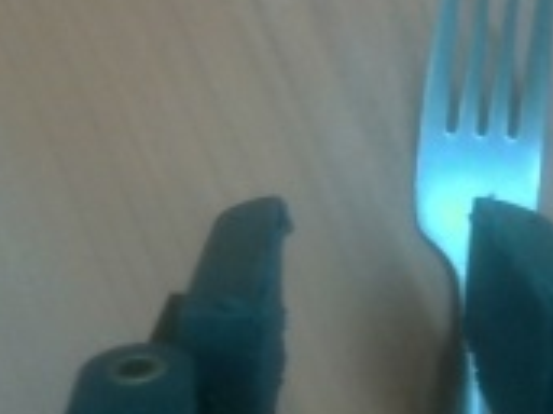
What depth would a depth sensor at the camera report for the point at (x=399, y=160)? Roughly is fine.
About 14 cm.

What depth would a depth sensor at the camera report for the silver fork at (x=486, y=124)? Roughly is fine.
About 14 cm.

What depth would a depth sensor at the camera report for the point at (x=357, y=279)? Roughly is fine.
About 14 cm.

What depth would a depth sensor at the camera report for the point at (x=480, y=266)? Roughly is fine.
About 9 cm.

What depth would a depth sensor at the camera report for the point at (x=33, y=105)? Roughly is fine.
About 15 cm.

